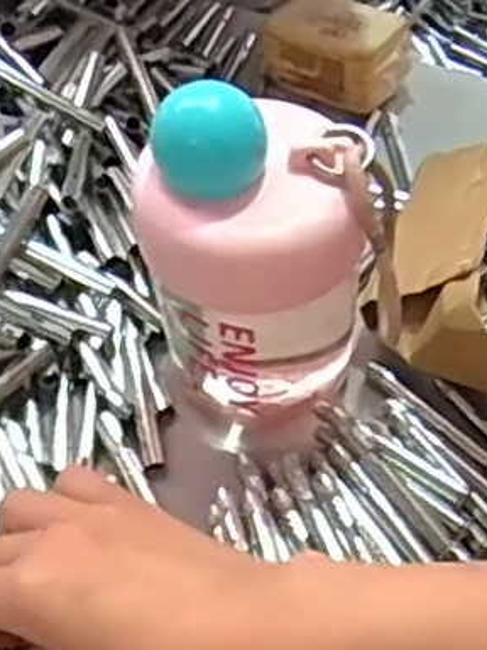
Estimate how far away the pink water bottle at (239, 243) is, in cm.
41.2
